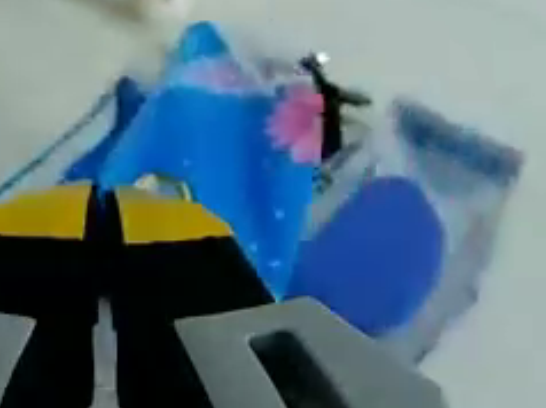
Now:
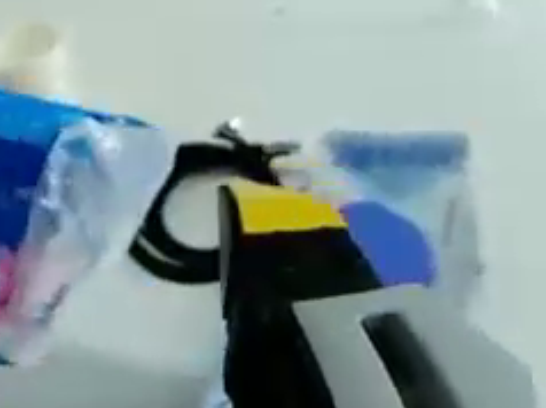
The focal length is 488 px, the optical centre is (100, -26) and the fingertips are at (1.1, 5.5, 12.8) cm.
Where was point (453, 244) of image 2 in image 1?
[463, 257]
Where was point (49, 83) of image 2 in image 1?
out of view
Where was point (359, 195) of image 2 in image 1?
[402, 171]
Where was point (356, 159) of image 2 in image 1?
[414, 134]
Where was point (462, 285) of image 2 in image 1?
[452, 305]
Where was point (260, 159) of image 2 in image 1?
[332, 100]
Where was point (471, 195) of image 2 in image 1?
[499, 218]
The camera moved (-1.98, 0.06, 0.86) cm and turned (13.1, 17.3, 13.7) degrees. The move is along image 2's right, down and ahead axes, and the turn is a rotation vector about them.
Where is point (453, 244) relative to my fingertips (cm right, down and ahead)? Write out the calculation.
In image 1: (463, 257)
Lens distortion: too large to triangulate
Estimated depth ≈ 17.8 cm
Right of the camera ≈ 18.7 cm
Down from the camera ≈ 14.4 cm
Offset = (right, down, depth) − fingertips = (18.7, 14.4, 17.8) − (1.1, 5.5, 12.8) = (17.6, 8.9, 5.0) cm
Would the fingertips close on that exact spot? no
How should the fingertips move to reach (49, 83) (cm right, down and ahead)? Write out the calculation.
In image 1: out of view, so can't triangulate
Estimated depth ≈ 37.5 cm
Right of the camera ≈ -4.1 cm
Down from the camera ≈ 8.6 cm
Offset = (right, down, depth) − fingertips = (-4.1, 8.6, 37.5) − (1.1, 5.5, 12.8) = (-5.2, 3.1, 24.7) cm
Would the fingertips close on that exact spot? no
